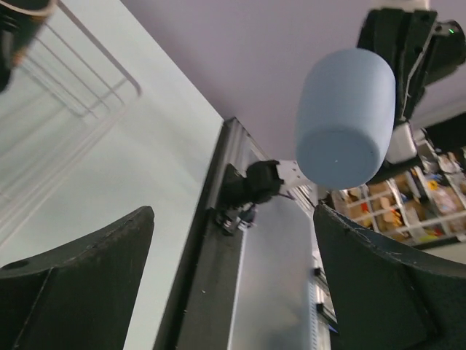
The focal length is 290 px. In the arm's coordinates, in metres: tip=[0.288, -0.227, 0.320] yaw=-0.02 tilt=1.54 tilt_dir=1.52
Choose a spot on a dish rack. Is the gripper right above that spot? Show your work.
Dish rack: at (70, 91)
Spot straight below the gripper: (16, 299)
Gap right in the image ~ -0.047 m (measured in the arm's xy plane; from this camera angle, the point appears right of the landing spot)
Gap up in the image ~ 0.306 m
Image right, in the arm's axes = (cos(yaw), sin(yaw)) = (cos(-0.02), sin(-0.02)) = (1.000, -0.020)
Image up, in the arm's axes = (-sin(yaw), cos(yaw)) = (0.020, 1.000)
Move = gap right * image right + gap up * image up = -0.047 * (1.000, -0.020) + 0.306 * (0.020, 1.000) = (-0.041, 0.307) m
Target = tip + move = (0.288, -0.227) + (-0.041, 0.307) = (0.247, 0.080) m
Length of the move = sqrt((-0.041)**2 + 0.307**2) = 0.310 m
Lined up (within 0.02 m)? 0.310 >= 0.02, so no
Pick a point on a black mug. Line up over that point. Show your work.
Black mug: at (23, 17)
Spot straight below the gripper: (16, 299)
Gap right in the image ~ -0.130 m (measured in the arm's xy plane; from this camera angle, the point appears right of the landing spot)
Gap up in the image ~ 0.238 m
Image right, in the arm's axes = (cos(yaw), sin(yaw)) = (cos(-0.02), sin(-0.02)) = (1.000, -0.020)
Image up, in the arm's axes = (-sin(yaw), cos(yaw)) = (0.020, 1.000)
Move = gap right * image right + gap up * image up = -0.130 * (1.000, -0.020) + 0.238 * (0.020, 1.000) = (-0.125, 0.241) m
Target = tip + move = (0.288, -0.227) + (-0.125, 0.241) = (0.163, 0.014) m
Length of the move = sqrt((-0.125)**2 + 0.241**2) = 0.271 m
Lined up already (within 0.02 m)? 0.271 >= 0.02, so no
